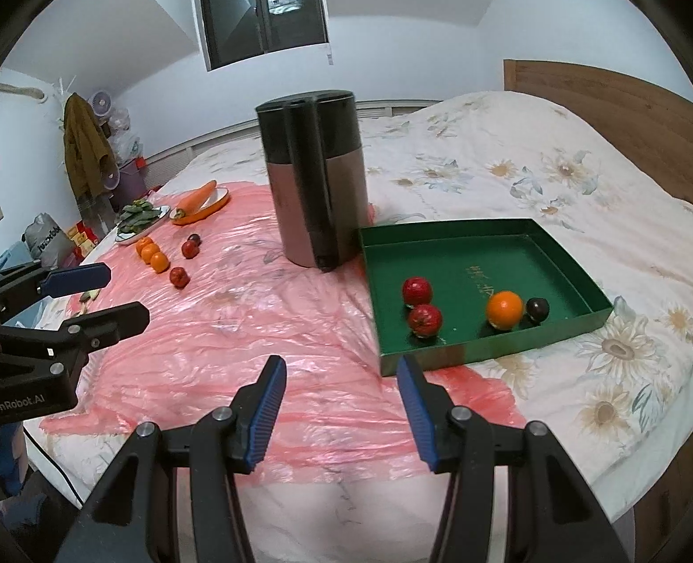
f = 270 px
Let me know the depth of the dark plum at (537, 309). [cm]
about 24.1 cm
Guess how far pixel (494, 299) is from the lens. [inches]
about 9.7 in
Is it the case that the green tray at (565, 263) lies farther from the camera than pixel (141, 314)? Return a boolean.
true
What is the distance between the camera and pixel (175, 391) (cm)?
about 21.6 cm
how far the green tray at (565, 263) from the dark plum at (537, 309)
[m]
about 0.137 m
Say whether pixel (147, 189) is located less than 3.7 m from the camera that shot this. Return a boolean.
true
